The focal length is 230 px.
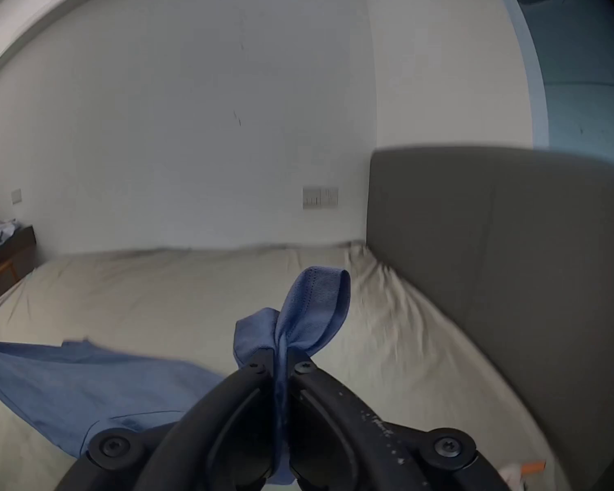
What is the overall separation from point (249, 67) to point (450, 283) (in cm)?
119.7

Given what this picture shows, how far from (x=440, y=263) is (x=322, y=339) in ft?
2.07

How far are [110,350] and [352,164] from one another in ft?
3.97

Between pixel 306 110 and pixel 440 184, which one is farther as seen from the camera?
pixel 306 110

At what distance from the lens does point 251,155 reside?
40.09 inches

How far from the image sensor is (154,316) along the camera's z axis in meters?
0.57

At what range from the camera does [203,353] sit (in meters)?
0.47

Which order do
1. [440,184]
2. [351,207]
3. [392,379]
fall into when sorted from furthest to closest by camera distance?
[351,207] > [440,184] > [392,379]

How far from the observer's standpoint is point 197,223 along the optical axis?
1080 millimetres

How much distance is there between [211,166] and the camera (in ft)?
3.28

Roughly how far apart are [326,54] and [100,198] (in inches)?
55.90

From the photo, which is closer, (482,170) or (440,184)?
(482,170)

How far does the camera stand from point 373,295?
2.471ft

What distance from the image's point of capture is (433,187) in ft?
2.06

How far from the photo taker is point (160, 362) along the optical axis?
1.337 feet

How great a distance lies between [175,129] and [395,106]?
1025 millimetres

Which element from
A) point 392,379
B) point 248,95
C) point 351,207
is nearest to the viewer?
point 392,379

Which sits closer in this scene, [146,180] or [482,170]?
[482,170]

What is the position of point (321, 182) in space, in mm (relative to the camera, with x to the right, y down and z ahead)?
(75, -311, 1111)

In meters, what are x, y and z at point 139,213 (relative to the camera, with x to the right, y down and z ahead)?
(-0.879, -0.177, 1.001)

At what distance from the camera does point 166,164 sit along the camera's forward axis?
0.95 meters

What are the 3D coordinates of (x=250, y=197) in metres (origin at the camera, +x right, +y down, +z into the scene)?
(-0.272, -0.236, 1.082)

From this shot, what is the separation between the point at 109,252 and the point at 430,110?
170.2 cm
